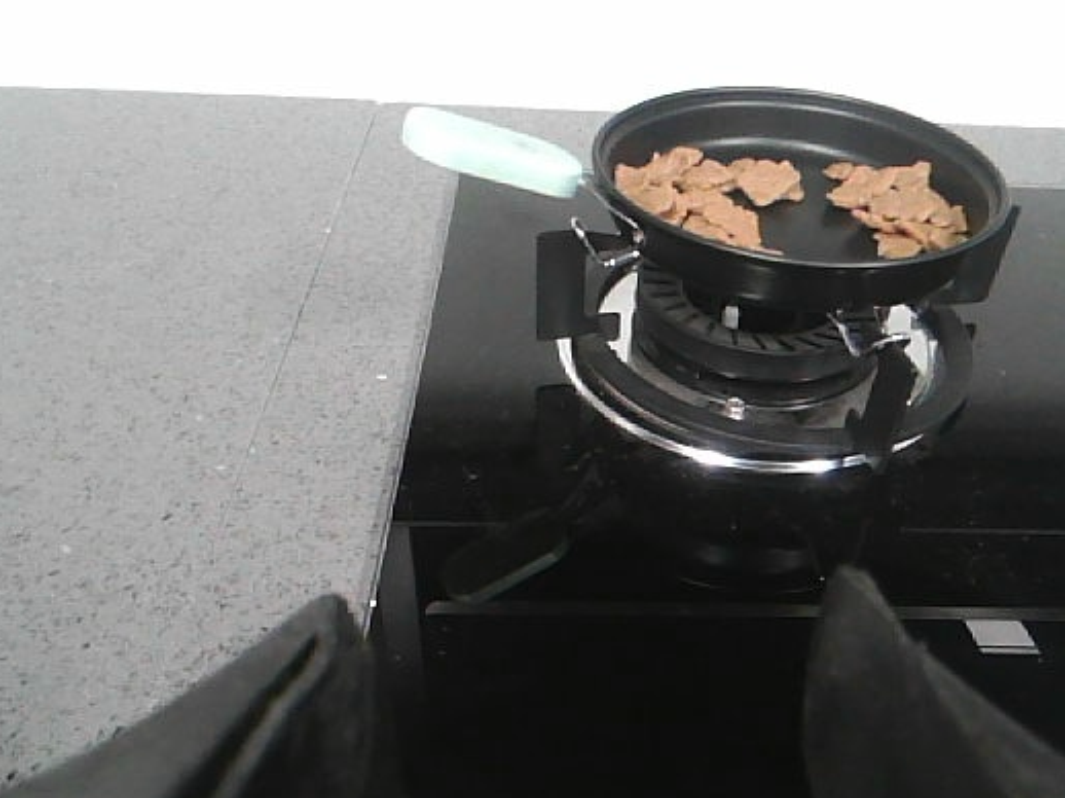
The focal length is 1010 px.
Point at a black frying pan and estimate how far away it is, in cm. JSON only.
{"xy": [827, 268], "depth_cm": 34.3}
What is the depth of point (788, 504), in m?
0.381
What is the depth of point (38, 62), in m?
0.643
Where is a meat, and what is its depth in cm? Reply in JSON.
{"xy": [891, 200], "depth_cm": 41.9}
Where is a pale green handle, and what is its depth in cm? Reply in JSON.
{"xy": [467, 144], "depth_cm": 33.5}
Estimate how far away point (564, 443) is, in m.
0.403
